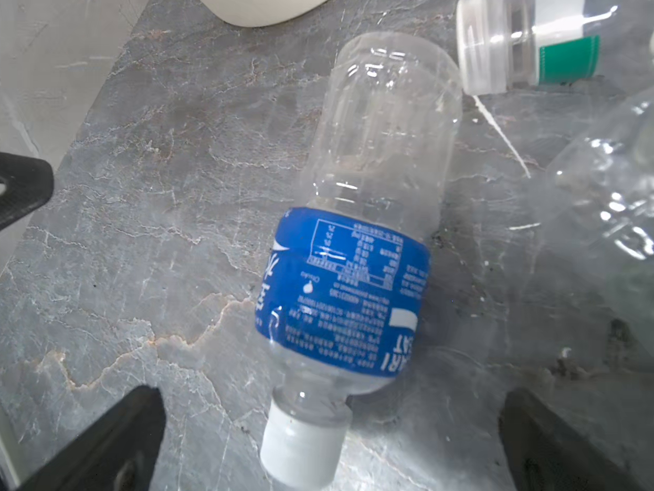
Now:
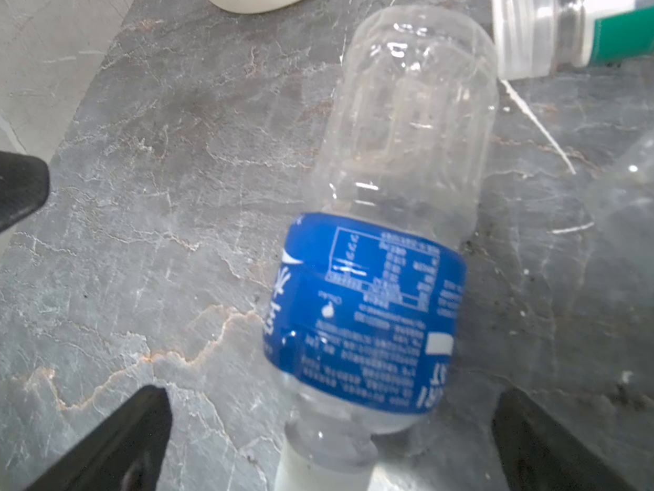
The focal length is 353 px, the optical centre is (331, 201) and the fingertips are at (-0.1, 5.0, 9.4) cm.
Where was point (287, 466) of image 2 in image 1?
[273, 423]
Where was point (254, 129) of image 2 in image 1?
[253, 134]
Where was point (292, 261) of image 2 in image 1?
[280, 248]
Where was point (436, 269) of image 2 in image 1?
[400, 255]
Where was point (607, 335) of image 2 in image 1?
[551, 317]
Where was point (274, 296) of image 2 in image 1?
[265, 278]
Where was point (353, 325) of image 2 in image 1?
[328, 300]
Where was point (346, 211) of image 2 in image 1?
[326, 205]
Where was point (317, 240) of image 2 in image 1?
[301, 230]
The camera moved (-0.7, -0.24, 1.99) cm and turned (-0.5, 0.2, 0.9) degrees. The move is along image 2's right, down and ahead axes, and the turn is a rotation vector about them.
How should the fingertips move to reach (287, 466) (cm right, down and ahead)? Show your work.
Match in image 1: (273, 423)
Lens distortion: small
Without the rotation = (273, 423) rotated by (0.5, -0.2, -0.9) degrees = (276, 420)
Disparity in y = 420 − 466 = -46 px
Pixels from centre = 420 − 201 = 219 px
Depth = (focal length × move down − pixels from centre × move ahead) / disparity = (353 × (-0.24) − 219 × 1.99) / (-46) = (-84.72 − 435.81) / (-46) = -520.53 / (-46) = 11.3 cm
Right of the camera ≈ -1.4 cm
Down from the camera ≈ 7.9 cm
Offset = (right, down, depth) − fingertips = (-1.4, 7.9, 11.3) − (-0.1, 5.0, 9.4) = (-1.3, 2.9, 1.9) cm
Would closing now pinch that exact spot? no
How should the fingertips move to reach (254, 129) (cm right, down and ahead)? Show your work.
Match in image 1: (253, 134)
Lens distortion: small
Without the rotation = (253, 134) rotated by (0.5, -0.2, -0.9) degrees = (251, 132)
Disparity in x = 251 − 254 = -3 px, too small to triangulate
Depth ≈ 22.3 cm
Right of the camera ≈ -4.9 cm
Down from the camera ≈ -4.2 cm
Offset = (right, down, depth) − fingertips = (-4.9, -4.2, 22.3) − (-0.1, 5.0, 9.4) = (-4.8, -9.2, 12.9) cm
Would closing now pinch that exact spot? no
